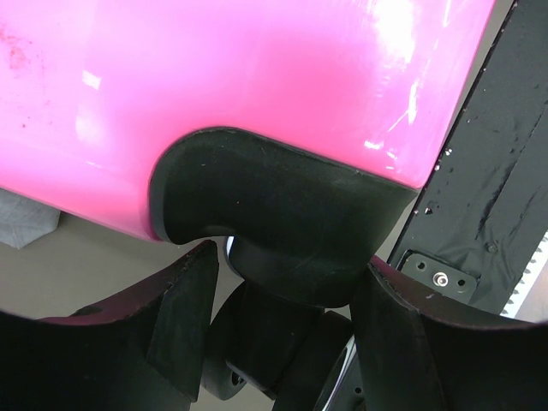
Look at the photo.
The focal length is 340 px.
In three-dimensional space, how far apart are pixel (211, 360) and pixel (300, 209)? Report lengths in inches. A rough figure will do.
Roughly 3 in
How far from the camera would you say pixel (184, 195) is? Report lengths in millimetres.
Roughly 98 mm
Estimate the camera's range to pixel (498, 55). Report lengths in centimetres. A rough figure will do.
Roughly 29 cm
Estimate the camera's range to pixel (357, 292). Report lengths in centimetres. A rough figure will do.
Roughly 12 cm
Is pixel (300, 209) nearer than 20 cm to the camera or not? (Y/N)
Y
